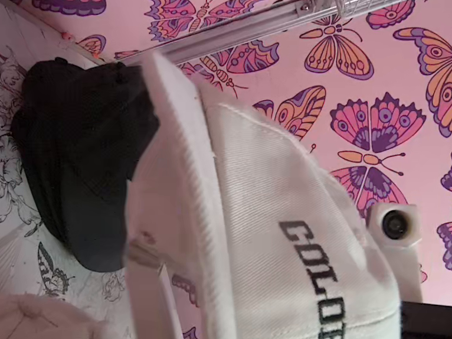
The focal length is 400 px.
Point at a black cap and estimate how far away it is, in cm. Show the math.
Pixel: (84, 123)
Edge pixels: (56, 237), (99, 66)
Size in the image = sqrt((99 - 56)**2 + (237 - 66)**2) = 176 px
Physical size ~ 16.8 cm
Distance = focal length * physical size / size in the image = 400 * 16.8 / 176 = 38.2 cm
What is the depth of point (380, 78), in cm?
74.2
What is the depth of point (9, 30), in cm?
43.4
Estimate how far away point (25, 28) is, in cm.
46.6
